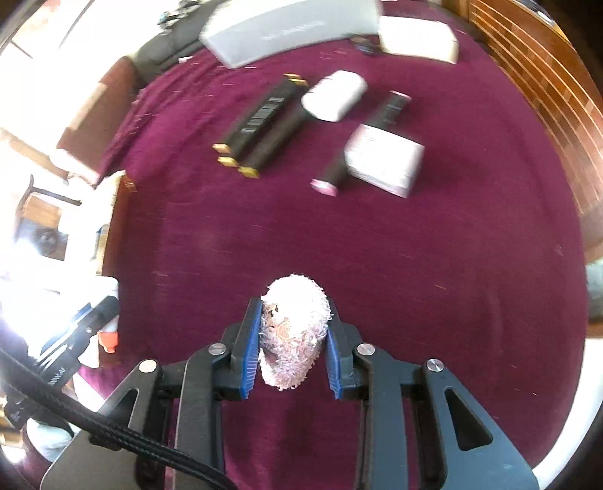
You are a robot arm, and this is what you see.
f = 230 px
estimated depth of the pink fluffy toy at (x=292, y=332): 9.8 centimetres
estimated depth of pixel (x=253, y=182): 22.9 centimetres
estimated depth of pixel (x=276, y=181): 21.9 centimetres
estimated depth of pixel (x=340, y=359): 7.6 centimetres
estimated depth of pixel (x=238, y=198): 23.1 centimetres
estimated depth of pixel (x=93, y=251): 26.4 centimetres
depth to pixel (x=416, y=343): 14.1 centimetres
